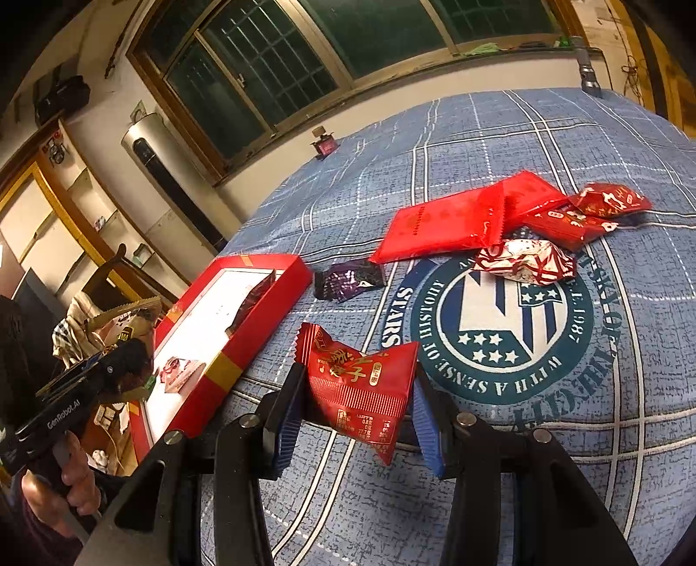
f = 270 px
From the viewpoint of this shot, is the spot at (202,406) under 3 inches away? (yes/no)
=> No
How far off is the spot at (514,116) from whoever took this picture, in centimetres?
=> 23.0 centimetres
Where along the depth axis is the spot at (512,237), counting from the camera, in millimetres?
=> 172 millimetres
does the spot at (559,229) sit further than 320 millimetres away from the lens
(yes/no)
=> No
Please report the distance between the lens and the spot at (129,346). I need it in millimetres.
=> 149 millimetres
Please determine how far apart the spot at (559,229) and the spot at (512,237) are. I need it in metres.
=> 0.045 metres
